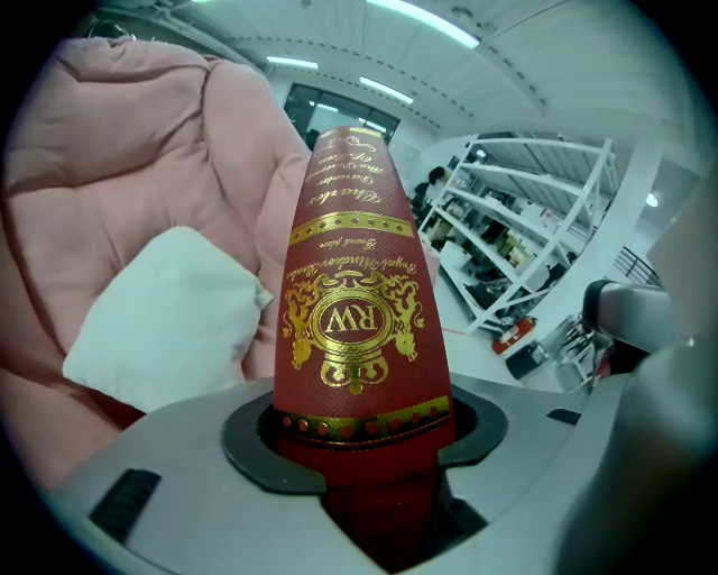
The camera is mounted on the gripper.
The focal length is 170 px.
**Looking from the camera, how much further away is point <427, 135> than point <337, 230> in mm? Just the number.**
3423

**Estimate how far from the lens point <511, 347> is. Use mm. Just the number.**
1178

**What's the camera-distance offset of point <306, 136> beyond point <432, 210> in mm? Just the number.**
1021

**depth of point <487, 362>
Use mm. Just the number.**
1131

